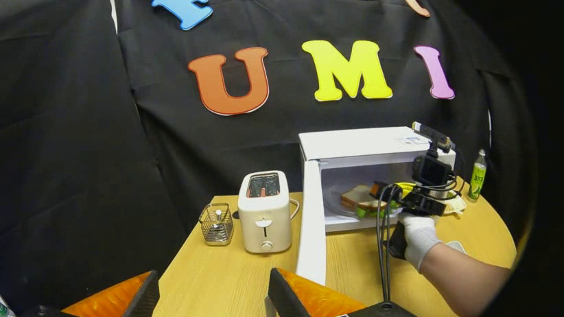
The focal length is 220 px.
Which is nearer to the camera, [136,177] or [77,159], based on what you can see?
[77,159]

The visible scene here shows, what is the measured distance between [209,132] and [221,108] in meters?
0.114

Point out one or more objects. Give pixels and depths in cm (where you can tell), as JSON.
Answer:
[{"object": "sandwich", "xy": [359, 199]}, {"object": "white toaster", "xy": [266, 210], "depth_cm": 45.3}, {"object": "green bottle", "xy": [479, 174]}, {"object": "small wire basket", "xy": [215, 225]}, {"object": "white microwave", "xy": [363, 143], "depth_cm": 55.5}]

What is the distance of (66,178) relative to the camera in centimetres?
43.0

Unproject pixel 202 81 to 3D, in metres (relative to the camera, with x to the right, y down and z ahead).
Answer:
(-0.278, -0.341, 0.748)

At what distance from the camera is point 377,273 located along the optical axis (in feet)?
1.308

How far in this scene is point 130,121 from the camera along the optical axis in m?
0.660

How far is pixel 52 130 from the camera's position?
387 mm

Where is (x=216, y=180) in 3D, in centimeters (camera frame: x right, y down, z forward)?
(-26.5, 10.2, 85.8)

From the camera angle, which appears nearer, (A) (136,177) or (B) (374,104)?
(A) (136,177)

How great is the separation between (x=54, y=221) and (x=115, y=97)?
0.548m

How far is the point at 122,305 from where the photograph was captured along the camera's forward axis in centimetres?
6.3

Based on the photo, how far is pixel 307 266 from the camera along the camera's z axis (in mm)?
189

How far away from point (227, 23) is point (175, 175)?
0.751 meters

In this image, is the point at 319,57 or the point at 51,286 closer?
the point at 51,286

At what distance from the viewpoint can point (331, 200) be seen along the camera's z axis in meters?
0.644

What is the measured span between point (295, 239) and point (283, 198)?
155mm

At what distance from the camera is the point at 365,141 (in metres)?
0.576
